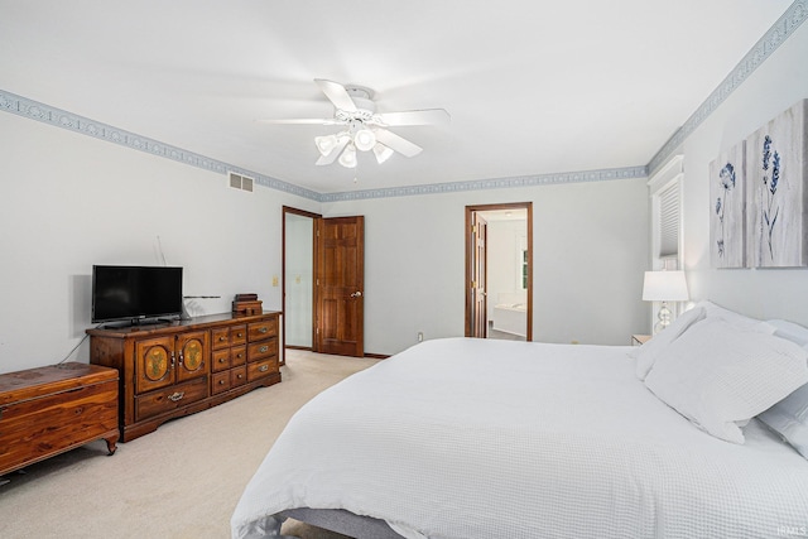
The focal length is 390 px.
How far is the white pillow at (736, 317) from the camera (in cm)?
187.9
